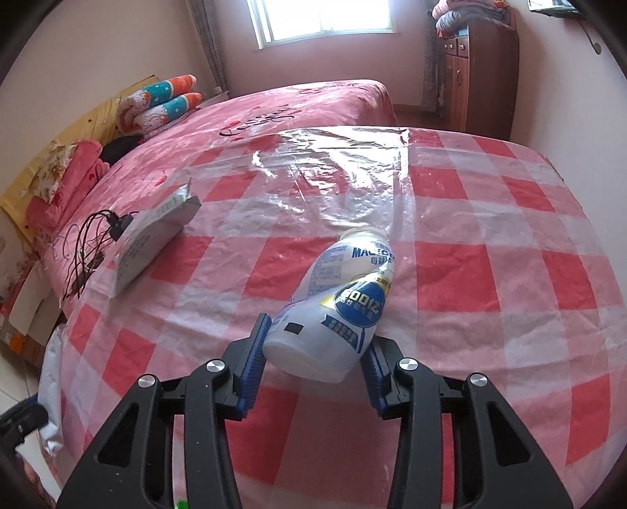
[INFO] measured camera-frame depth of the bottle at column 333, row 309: 3.7 inches
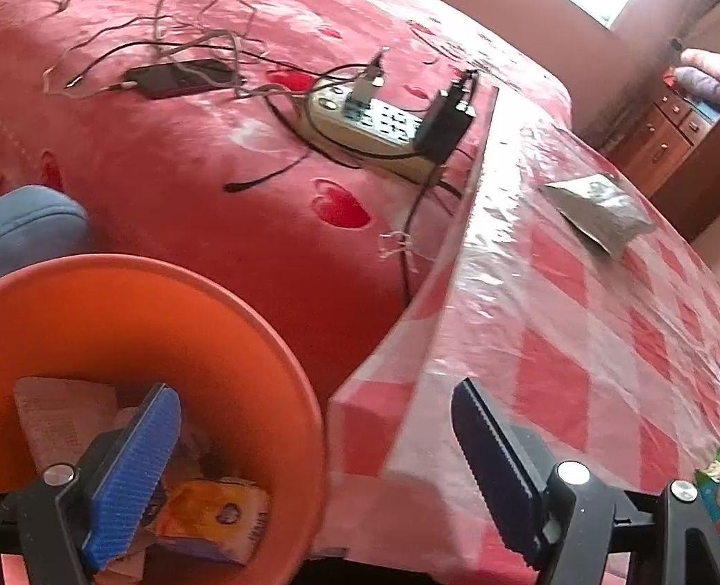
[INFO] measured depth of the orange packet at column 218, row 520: 8.6 inches
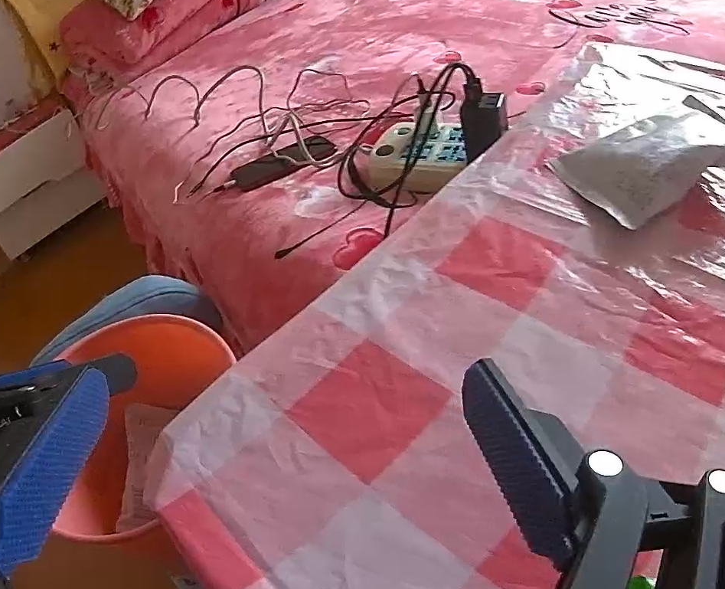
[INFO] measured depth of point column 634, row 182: 9.5 inches
